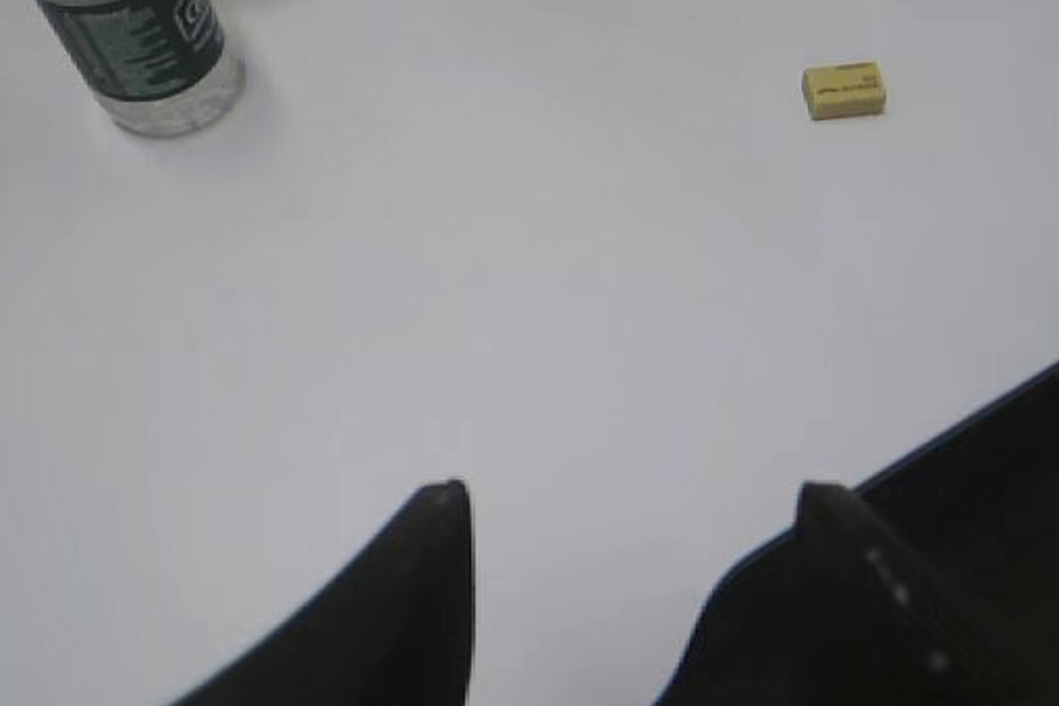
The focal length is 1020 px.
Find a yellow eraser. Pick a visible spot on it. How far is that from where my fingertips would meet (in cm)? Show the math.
Where the fingertips would meet: at (629, 583), depth: about 12.0 cm
Yellow eraser: at (848, 90), depth: about 44.0 cm
Ahead = object depth - fingertip depth = 44.0 - 12.0 = 32.0 cm
Right of the fingertips: about 10.1 cm
Down from the fingertips: about -11.8 cm
Straight-line distance = sqrt(ahead^2 + right^2 + down^2) = sqrt(32.0^2 + 10.1^2 + (-11.8)^2) = 35.6 cm
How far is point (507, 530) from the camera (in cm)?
34.5
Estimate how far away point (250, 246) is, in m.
0.408
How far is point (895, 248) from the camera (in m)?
0.408
